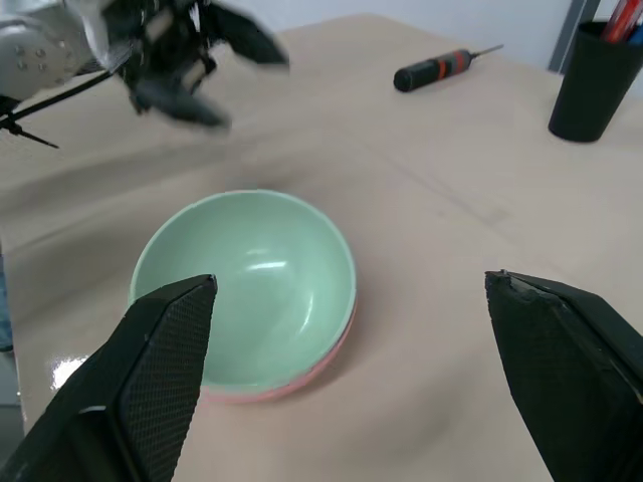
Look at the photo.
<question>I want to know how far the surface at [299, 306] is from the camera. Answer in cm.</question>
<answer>The surface at [299, 306] sits about 30.2 centimeters away.</answer>
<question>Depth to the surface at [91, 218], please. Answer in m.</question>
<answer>It's roughly 0.397 meters from the lens.</answer>
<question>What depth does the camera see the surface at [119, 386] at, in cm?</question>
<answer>Around 5.8 centimeters.</answer>
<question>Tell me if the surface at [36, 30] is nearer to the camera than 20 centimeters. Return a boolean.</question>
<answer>False</answer>
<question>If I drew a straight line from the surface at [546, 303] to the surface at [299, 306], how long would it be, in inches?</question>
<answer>I get 9.4 inches.</answer>
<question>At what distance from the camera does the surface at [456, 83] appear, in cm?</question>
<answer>Approximately 60.5 centimeters.</answer>
